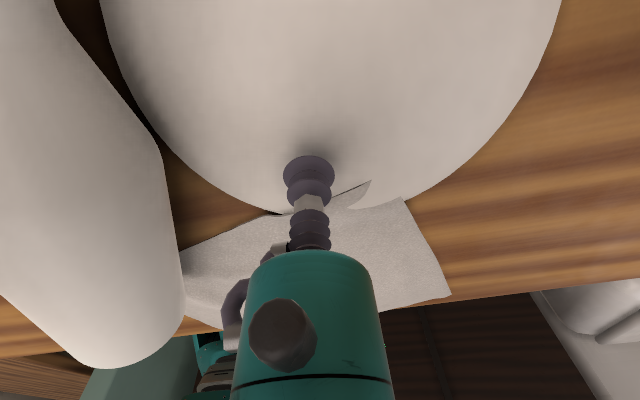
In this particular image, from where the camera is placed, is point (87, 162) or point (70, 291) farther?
point (70, 291)

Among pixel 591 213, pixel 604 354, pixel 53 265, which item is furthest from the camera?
pixel 604 354

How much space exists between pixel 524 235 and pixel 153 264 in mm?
271

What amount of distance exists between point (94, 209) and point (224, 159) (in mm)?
58

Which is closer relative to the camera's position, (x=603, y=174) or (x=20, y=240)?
(x=20, y=240)

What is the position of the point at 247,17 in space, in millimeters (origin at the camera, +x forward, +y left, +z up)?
(92, 26, 65)

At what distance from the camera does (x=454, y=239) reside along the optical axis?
216mm

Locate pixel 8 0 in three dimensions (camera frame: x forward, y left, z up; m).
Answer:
(0.065, 0.079, 0.050)

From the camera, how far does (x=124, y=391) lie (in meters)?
1.090

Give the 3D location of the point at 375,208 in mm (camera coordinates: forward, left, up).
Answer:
(171, -37, -6)

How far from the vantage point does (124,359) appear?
0.170 metres

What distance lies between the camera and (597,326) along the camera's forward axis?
138.3 centimetres

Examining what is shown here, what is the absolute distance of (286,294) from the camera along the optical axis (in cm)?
6.3

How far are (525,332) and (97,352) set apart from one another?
158.0 cm

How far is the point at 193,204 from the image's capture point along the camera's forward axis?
0.174 meters

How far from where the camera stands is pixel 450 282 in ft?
0.889

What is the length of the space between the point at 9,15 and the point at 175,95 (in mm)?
48

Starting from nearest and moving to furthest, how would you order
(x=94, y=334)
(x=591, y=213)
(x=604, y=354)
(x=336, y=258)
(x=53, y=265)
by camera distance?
(x=336, y=258) → (x=53, y=265) → (x=94, y=334) → (x=591, y=213) → (x=604, y=354)

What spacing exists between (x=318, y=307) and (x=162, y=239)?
0.111m

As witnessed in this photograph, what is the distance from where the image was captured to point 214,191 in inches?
6.57

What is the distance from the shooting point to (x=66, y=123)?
3.18 inches

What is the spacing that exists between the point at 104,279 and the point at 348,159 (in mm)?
126
